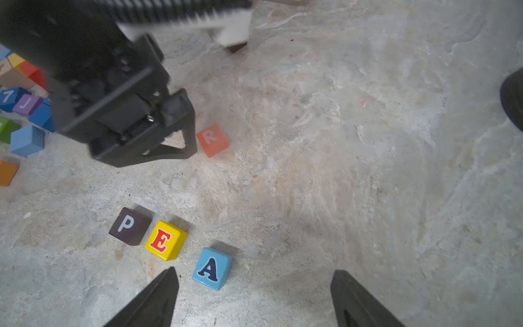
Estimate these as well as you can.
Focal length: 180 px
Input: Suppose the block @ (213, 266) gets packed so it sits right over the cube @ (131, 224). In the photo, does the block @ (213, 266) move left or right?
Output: left
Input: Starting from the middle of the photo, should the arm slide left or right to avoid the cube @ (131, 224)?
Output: right
